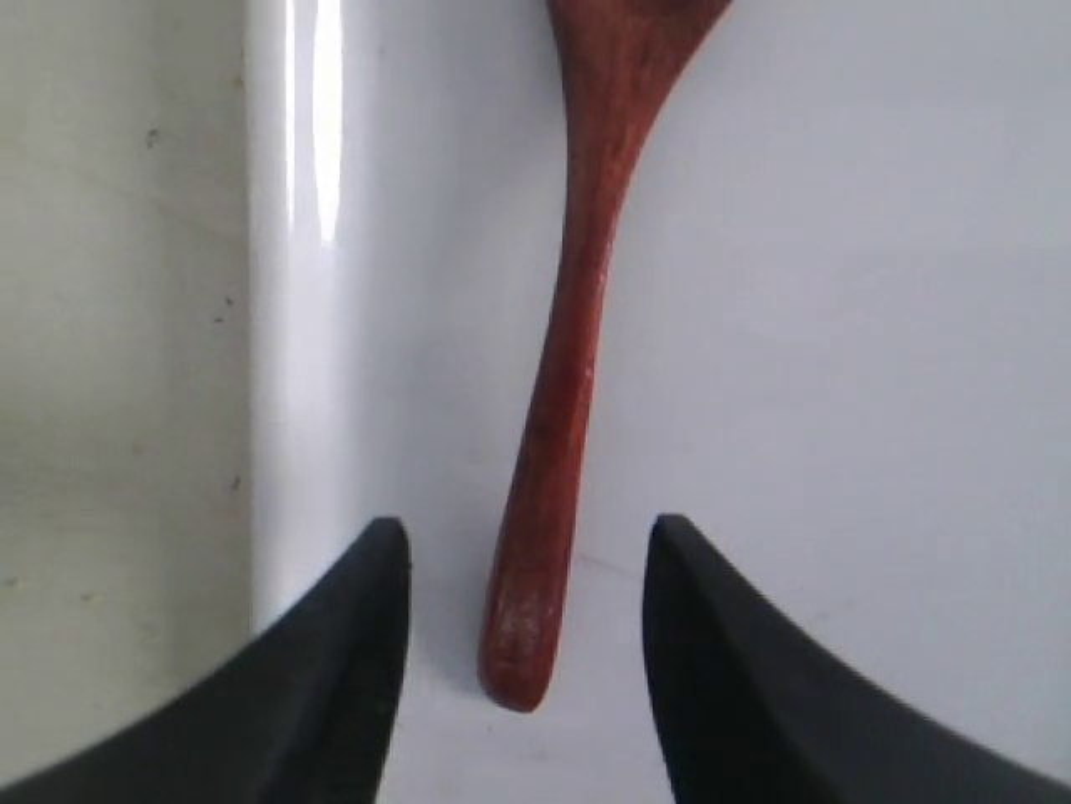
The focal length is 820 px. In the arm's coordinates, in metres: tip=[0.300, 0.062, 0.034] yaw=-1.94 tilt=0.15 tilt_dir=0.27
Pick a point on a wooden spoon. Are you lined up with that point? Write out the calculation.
Wooden spoon: pixel (623, 49)
Spot straight below the gripper: (545, 489)
Offset right in the image ≈ 0.011 m
Offset up in the image ≈ 0.078 m
Image right, in the arm's axes = (cos(yaw), sin(yaw)) = (cos(-1.94), sin(-1.94)) = (-0.361, -0.933)
Image up, in the arm's axes = (-sin(yaw), cos(yaw)) = (0.933, -0.361)
Move = offset right * image right + offset up * image up = 0.011 * (-0.361, -0.933) + 0.078 * (0.933, -0.361) = (0.069, -0.038) m
Target = tip + move = (0.300, 0.062) + (0.069, -0.038) = (0.369, 0.024) m
Distance to move = sqrt(0.069^2 + (-0.038)^2) = 0.079 m
Lined up (within 0.02 m)? 0.079 >= 0.02, so no
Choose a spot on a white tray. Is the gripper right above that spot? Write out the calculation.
White tray: pixel (834, 364)
Spot straight below the gripper: (545, 489)
Offset right in the image ≈ 0.052 m
Offset up in the image ≈ 0.026 m
Image right, in the arm's axes = (cos(yaw), sin(yaw)) = (cos(-1.94), sin(-1.94)) = (-0.361, -0.933)
Image up, in the arm's axes = (-sin(yaw), cos(yaw)) = (0.933, -0.361)
Move = offset right * image right + offset up * image up = 0.052 * (-0.361, -0.933) + 0.026 * (0.933, -0.361) = (0.005, -0.058) m
Target = tip + move = (0.300, 0.062) + (0.005, -0.058) = (0.305, 0.004) m
Distance to move = sqrt(0.005^2 + (-0.058)^2) = 0.058 m
Lined up (within 0.02 m)? 0.058 >= 0.02, so no
